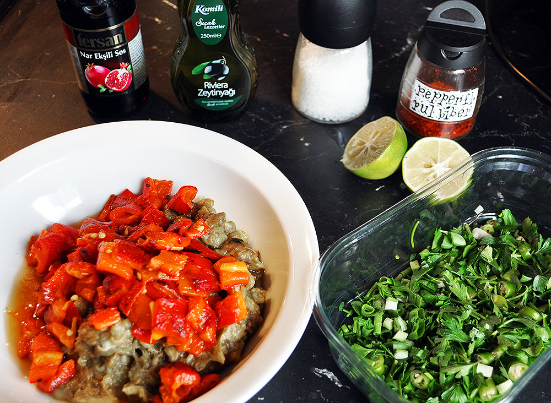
Along whichever side is longest, how long is the handwritten label @ [442, 103], in cm? Number only. -> 4.8
Along whichever side is longest, how long is the chopped roasted pepper @ [44, 357], in cm? Number only. -> 2.9
the chopped roasted pepper @ [44, 357] how wide
(Unit: cm) Number only. -> 1.8
Any idea how wide the fersan label @ [108, 56] is, in cm? Number only. -> 5.4
